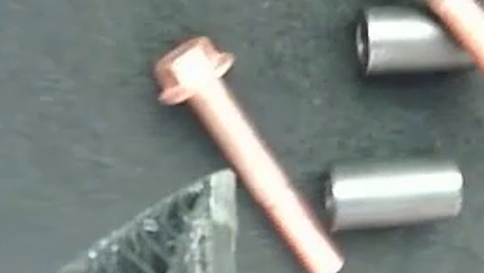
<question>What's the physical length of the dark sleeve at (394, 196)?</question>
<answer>about 3.6 cm</answer>
